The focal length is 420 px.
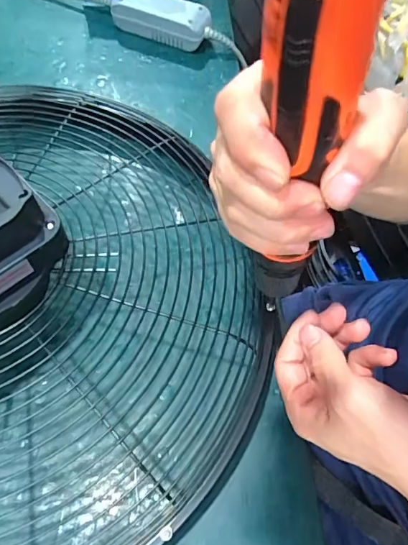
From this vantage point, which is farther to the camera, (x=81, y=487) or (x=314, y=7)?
(x=81, y=487)

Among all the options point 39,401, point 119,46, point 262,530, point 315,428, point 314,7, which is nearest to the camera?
point 314,7

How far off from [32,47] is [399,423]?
1.890 ft

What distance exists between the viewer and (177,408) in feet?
1.080

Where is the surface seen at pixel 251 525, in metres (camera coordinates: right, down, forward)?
(0.033, 0.174, 0.290)

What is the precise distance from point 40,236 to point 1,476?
0.558 feet

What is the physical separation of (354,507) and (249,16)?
844 mm

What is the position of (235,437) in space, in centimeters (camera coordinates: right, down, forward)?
(2.4, 12.6, 32.0)

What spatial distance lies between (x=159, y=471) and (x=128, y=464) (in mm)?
23

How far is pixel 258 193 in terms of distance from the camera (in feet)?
0.607

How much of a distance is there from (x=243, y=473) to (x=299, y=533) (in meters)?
0.052

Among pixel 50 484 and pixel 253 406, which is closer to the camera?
pixel 50 484

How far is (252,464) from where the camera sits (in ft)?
1.016

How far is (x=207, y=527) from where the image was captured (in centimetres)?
28.9

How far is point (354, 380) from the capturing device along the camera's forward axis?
0.247m

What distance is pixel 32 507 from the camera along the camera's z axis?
11.39 inches

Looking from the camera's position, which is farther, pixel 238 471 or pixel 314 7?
pixel 238 471

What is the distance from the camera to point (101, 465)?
12.04 inches

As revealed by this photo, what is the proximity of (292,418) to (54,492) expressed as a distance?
0.570 ft

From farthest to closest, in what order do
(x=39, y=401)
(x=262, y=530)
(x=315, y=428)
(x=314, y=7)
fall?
(x=39, y=401), (x=262, y=530), (x=315, y=428), (x=314, y=7)

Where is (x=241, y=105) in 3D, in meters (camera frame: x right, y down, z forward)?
(0.016, -0.070, 0.172)

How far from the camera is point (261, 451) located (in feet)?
1.034

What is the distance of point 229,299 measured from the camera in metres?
0.368
